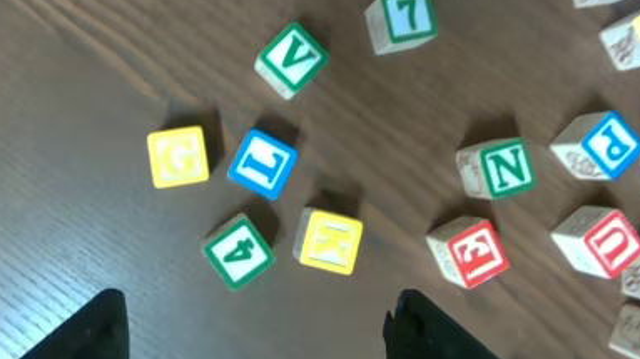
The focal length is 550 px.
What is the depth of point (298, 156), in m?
0.332
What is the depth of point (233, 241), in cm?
29.6
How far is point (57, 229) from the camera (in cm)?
31.8
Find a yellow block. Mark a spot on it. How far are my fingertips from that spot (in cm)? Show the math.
Where the fingertips would meet: at (249, 322), depth ≈ 9.5 cm
Yellow block: at (174, 146), depth ≈ 29.7 cm
Forward = object depth - fingertip depth = 29.7 - 9.5 = 20.2 cm
Right of the fingertips ≈ -4.3 cm
Down from the fingertips ≈ -2.5 cm
Straight-line distance = √(forward² + right² + down²) = √(20.2² + (-4.3)² + (-2.5)²) = 20.8 cm
